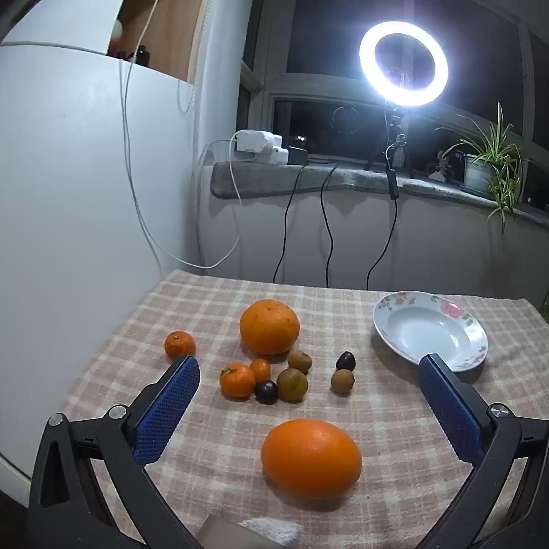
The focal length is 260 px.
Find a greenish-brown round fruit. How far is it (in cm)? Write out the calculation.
Pixel: (292, 382)
Opposite edges: (276, 385), (308, 385)
Size in the image = 308 - 276 = 32 px
True size ~ 3.2 cm
Depth = focal length * true size / size in the image = 260 * 3.2 / 32 = 26.0 cm
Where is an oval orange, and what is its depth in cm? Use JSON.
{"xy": [310, 458], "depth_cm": 14.3}
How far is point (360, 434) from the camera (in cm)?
21.7
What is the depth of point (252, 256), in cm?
63.8
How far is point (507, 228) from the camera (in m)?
0.58
